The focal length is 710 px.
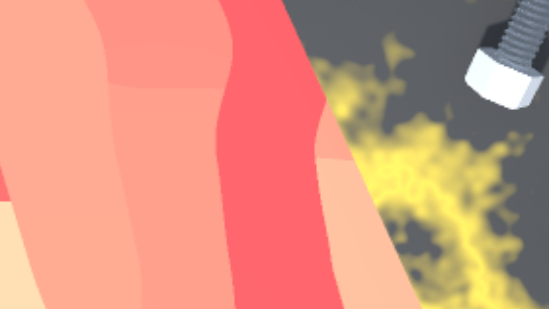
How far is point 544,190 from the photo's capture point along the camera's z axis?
0.745ft

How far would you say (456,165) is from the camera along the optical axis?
230mm

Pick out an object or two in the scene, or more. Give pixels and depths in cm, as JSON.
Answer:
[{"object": "bolt", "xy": [512, 61], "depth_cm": 20.0}]

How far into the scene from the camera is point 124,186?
259 mm

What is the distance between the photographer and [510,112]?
0.22 m

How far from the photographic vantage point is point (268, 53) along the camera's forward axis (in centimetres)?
23.1

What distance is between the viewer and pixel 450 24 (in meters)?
0.21
